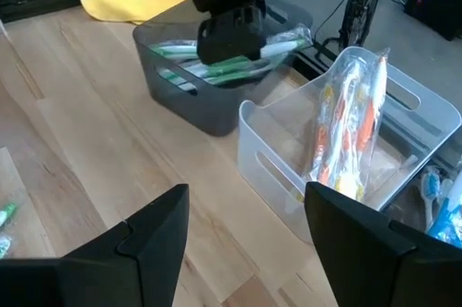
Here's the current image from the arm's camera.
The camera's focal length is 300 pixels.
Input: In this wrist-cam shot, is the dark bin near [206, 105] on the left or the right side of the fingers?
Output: left
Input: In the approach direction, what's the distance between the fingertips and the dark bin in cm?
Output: 20.4 centimeters
